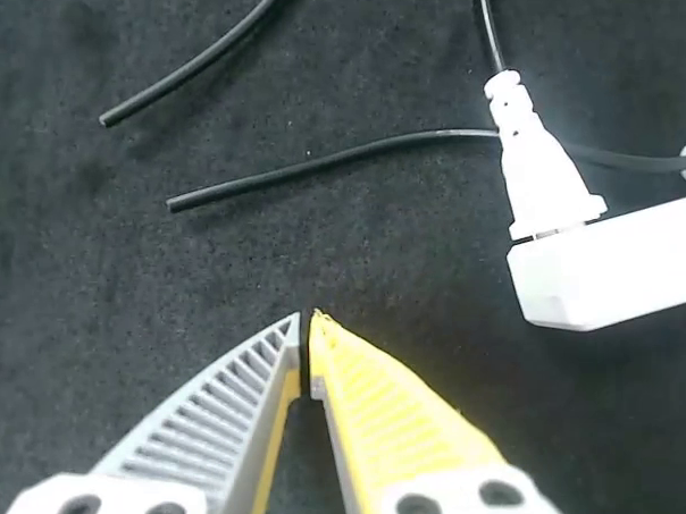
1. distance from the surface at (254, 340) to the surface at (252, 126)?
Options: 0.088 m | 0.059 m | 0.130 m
0.059 m
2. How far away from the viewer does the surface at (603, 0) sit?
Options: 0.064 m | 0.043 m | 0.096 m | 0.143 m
0.143 m
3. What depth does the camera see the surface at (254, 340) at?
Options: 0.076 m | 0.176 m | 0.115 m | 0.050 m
0.115 m
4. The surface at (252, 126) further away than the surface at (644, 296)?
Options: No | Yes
Yes
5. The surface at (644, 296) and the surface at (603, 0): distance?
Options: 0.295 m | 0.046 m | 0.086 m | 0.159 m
0.086 m
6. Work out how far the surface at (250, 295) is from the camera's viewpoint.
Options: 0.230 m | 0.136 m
0.136 m
